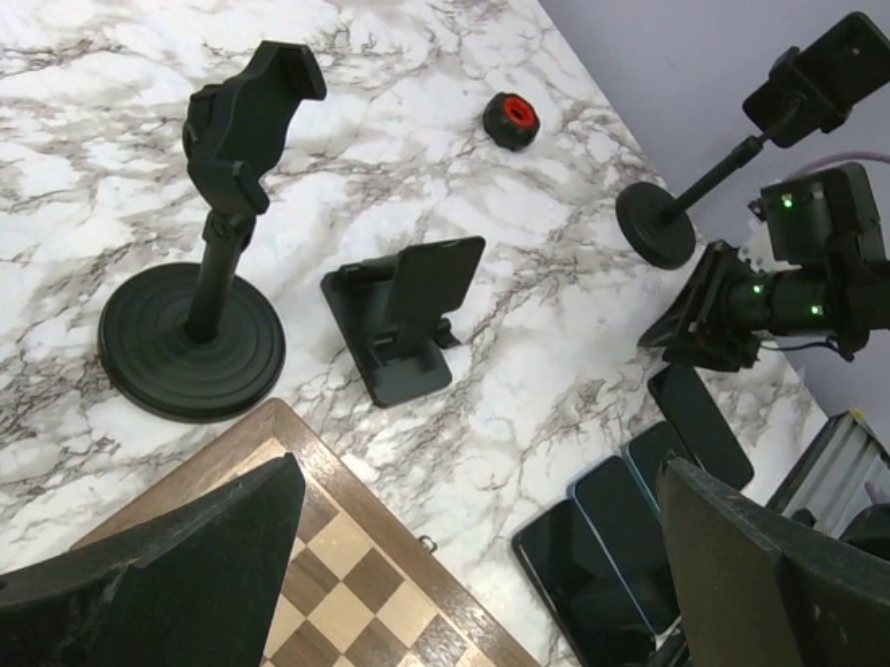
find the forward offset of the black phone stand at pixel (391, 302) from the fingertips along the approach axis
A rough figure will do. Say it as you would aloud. twenty-three centimetres
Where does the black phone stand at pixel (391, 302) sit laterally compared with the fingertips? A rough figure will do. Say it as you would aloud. left seven centimetres
